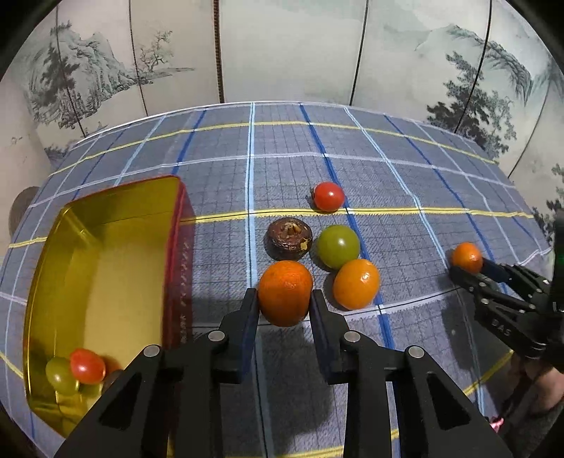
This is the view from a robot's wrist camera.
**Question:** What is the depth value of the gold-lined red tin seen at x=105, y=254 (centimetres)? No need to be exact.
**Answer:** 18 cm

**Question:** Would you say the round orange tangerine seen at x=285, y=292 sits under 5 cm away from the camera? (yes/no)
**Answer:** No

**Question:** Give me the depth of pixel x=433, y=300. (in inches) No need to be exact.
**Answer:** 6 in

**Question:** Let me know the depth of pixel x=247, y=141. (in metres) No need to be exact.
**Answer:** 0.30 m

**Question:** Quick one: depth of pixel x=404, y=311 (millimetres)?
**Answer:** 159 mm

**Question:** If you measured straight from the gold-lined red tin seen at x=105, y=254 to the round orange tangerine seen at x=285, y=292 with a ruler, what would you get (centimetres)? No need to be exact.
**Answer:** 20 cm

